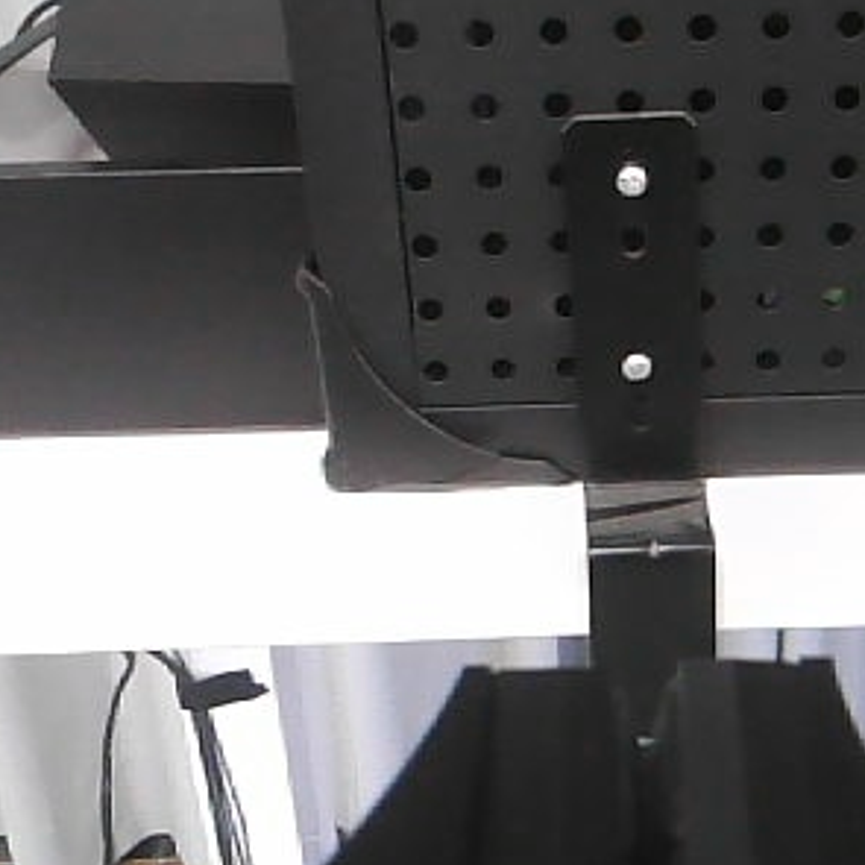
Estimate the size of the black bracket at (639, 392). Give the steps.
Actual size ~ 13.8 cm
Edge pixels: (628, 118), (653, 707)
Size in pixels = sqrt((653 - 628)**2 + (707 - 118)**2) = 590 px
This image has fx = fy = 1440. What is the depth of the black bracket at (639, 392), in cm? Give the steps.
Distance = focal length * actual size / size in pixels = 1440 * 13.8 / 590 = 33.7 cm
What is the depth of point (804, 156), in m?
0.32
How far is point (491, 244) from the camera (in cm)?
33.7
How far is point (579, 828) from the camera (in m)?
0.09
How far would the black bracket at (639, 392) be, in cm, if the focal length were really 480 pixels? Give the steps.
Distance = focal length * actual size / size in pixels = 480 * 13.8 / 590 = 11.2 cm
